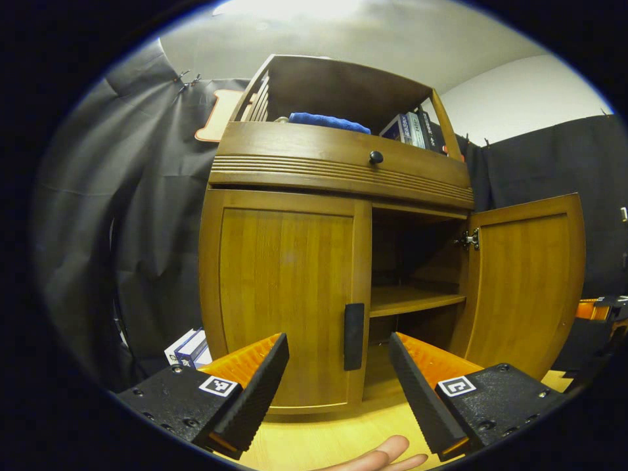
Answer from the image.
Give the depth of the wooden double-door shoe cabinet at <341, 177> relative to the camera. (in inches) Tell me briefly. 13.1 in.
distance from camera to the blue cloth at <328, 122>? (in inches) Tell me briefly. 14.6 in or so.
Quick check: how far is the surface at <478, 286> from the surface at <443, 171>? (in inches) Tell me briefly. Just about 11.6 in.
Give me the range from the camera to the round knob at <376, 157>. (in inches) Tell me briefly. Roughly 13.0 in.
